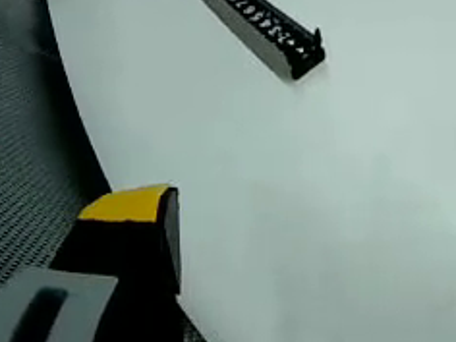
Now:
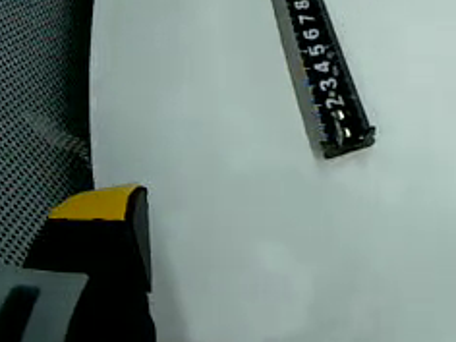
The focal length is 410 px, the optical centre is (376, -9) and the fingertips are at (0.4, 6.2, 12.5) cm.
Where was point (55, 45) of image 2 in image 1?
[34, 101]
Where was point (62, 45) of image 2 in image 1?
[40, 101]
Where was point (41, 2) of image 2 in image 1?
[14, 70]
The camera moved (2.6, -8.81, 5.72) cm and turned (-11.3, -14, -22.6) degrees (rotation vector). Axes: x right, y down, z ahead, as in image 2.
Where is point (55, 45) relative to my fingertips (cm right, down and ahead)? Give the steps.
Same point in image 1: (34, 101)
Lens distortion: too large to triangulate
Depth ≈ 20.8 cm
Right of the camera ≈ -21.3 cm
Down from the camera ≈ 3.6 cm
Offset = (right, down, depth) - fingertips = (-21.3, 3.6, 20.8) - (0.4, 6.2, 12.5) = (-21.7, -2.6, 8.3) cm
Would the fingertips close on that exact spot? no
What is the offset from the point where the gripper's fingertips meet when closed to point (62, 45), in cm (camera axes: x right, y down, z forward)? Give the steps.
Same point in image 1: (40, 101)
Lens distortion: too large to triangulate
Depth ≈ 21.5 cm
Right of the camera ≈ -21.1 cm
Down from the camera ≈ 3.6 cm
Offset = (right, down, depth) - fingertips = (-21.1, 3.6, 21.5) - (0.4, 6.2, 12.5) = (-21.5, -2.6, 9.0) cm
Would the fingertips close on that exact spot? no
